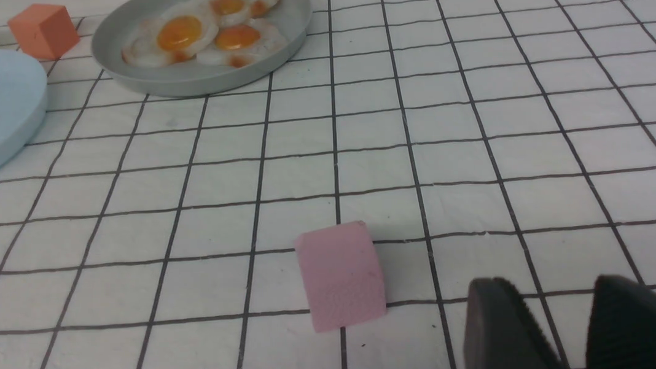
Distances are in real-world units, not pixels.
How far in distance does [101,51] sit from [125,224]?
0.202 meters

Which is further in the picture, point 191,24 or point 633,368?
point 191,24

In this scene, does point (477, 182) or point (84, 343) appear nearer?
point (84, 343)

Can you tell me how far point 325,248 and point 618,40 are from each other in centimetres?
29.8

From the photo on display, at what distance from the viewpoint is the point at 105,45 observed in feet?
1.571

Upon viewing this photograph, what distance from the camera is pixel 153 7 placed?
0.526 metres

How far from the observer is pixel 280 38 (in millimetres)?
466

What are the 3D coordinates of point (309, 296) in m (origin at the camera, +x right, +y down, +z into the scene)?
(-0.008, 0.050, 0.250)

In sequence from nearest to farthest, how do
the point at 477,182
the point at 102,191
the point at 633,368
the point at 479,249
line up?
the point at 633,368 → the point at 479,249 → the point at 477,182 → the point at 102,191

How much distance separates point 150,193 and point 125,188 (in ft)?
0.064

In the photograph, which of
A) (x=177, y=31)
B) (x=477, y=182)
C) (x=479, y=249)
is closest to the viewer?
(x=479, y=249)

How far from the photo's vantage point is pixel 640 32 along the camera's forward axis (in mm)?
417

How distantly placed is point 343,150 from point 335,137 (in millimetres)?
16

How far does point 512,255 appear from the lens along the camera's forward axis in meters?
0.284

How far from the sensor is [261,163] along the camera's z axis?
36.3 centimetres

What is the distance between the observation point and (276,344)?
26.4cm

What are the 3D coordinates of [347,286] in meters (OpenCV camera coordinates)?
(0.009, 0.045, 0.247)

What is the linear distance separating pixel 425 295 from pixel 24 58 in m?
0.385

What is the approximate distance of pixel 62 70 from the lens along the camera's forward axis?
0.482 metres

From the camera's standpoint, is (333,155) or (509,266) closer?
(509,266)

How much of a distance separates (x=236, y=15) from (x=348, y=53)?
117 millimetres

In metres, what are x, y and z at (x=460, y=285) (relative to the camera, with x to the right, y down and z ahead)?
(0.065, 0.050, 0.275)

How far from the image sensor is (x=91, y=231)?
0.334m
